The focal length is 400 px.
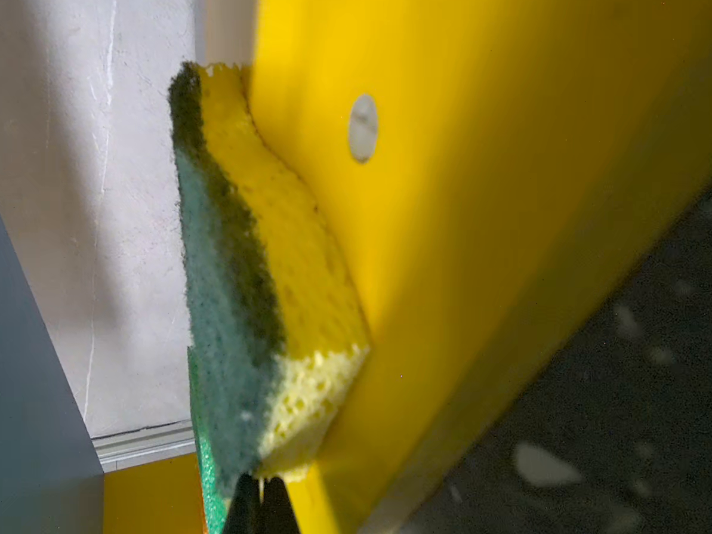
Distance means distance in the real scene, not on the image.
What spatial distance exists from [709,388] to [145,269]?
51.9 cm

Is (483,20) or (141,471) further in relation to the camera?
(141,471)

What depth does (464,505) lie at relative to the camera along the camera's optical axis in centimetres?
7.3

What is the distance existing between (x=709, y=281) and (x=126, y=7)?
37.9 centimetres

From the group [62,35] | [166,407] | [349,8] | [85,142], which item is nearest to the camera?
[349,8]

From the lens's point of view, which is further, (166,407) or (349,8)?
(166,407)

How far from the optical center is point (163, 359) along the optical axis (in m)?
0.60

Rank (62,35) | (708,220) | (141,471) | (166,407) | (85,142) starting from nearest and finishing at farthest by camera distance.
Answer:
(708,220)
(62,35)
(85,142)
(141,471)
(166,407)

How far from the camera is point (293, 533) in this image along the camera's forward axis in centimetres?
7.1

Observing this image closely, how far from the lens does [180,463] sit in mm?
415

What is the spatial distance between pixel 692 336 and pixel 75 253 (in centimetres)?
51.2

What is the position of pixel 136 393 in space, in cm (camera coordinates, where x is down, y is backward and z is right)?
(20.9, -63.6, -38.2)

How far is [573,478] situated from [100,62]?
393 millimetres

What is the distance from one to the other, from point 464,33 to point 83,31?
36.5cm

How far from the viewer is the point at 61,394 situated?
0.899 feet

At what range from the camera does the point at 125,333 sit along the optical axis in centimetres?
52.7

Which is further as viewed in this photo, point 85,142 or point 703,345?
point 85,142

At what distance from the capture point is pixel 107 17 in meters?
0.28

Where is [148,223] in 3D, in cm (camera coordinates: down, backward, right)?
(-4.7, -42.3, -24.1)

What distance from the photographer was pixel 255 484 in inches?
3.21

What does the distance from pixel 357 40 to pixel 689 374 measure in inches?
2.09

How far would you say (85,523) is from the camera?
0.30 m

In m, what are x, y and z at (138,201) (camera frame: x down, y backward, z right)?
(-0.068, -0.400, -0.240)
